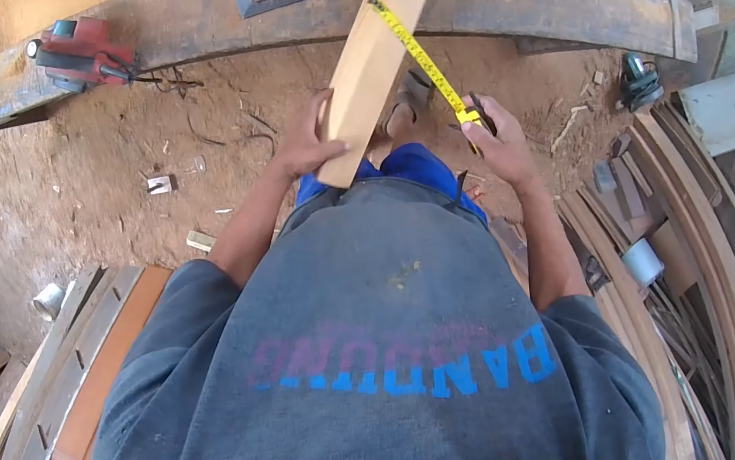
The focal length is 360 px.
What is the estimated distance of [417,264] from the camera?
0.34 m

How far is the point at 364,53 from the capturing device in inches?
19.91

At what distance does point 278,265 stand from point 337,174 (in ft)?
0.88

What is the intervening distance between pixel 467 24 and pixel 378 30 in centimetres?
22.1

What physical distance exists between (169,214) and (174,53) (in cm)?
98.0

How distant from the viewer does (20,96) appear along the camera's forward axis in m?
0.52

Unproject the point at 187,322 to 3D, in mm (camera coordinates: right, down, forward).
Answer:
(-156, 86, 286)

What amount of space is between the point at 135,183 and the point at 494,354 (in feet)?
5.13

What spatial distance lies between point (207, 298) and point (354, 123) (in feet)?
1.09

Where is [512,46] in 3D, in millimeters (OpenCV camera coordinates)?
(566, -651, 1138)

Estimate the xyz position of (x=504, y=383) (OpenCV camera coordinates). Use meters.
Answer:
(0.094, 0.103, 0.213)

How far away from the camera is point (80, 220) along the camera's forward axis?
4.468 feet

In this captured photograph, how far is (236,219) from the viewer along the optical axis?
18.16 inches

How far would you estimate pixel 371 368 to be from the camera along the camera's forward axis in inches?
9.00

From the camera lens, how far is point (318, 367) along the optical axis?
226 mm

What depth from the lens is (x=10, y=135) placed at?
3.678 ft

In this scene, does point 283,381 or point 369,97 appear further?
point 369,97

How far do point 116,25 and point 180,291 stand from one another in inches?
23.18

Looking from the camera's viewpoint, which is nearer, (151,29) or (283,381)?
(283,381)

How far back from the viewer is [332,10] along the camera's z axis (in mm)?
553
